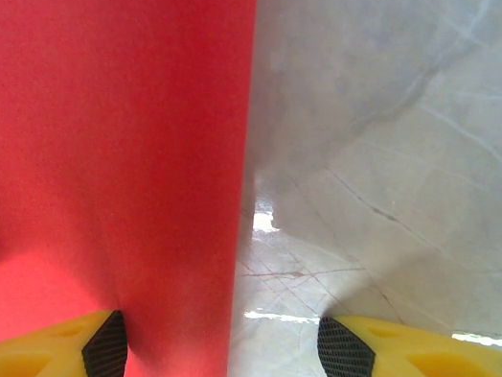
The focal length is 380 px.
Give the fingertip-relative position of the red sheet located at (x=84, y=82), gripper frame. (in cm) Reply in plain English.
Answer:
To touch the red sheet, the robot must shift its gripper 2.8 cm to the left, 5.8 cm up and 0.7 cm forward.
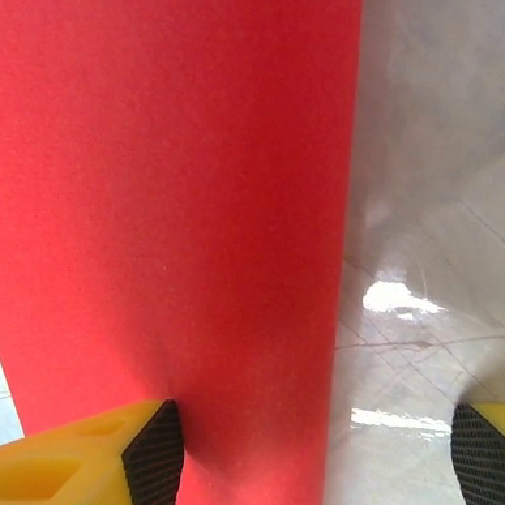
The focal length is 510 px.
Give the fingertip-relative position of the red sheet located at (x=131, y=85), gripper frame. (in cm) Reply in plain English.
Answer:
To touch the red sheet, the robot must shift its gripper 3.0 cm to the left, 5.8 cm up and 1.4 cm forward.
